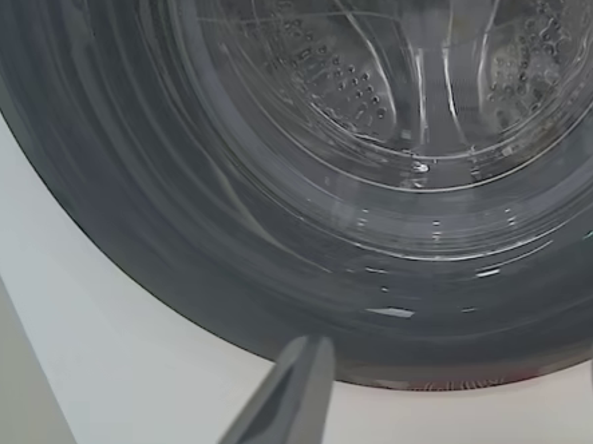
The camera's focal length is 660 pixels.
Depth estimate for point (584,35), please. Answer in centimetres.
38.2 cm.
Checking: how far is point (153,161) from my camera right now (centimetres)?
40.4 cm.
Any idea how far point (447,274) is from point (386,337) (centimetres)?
5.8 cm.
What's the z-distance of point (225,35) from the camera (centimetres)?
41.0 cm.
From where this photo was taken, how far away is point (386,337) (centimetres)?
42.7 cm.
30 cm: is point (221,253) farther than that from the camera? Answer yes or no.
Yes.
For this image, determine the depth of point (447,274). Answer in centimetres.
41.9 cm.
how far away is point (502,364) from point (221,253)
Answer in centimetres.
19.6 cm.
